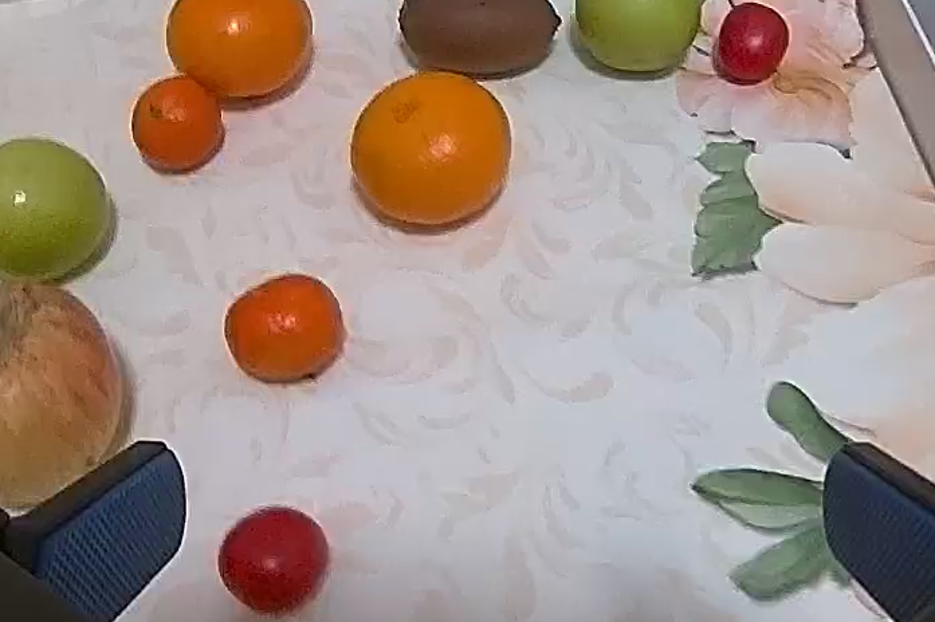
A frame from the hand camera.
which way does the red cherry tomato located at [270, 562] need to move to get to the green apple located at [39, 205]? left or right?

left

Which way must the smaller orange fruit located at [285, 326] move to be centred horizontally in the photo, right or left?

right

The kiwi doesn't move. Which way, right or left, does the green apple need to travel in the image to reach it?

right

Moving the green apple toward the kiwi: up or down, as seen in the picture?

up

in terms of distance from the camera, is the red cherry tomato located at [270, 562] farther or closer than the kiwi?

closer

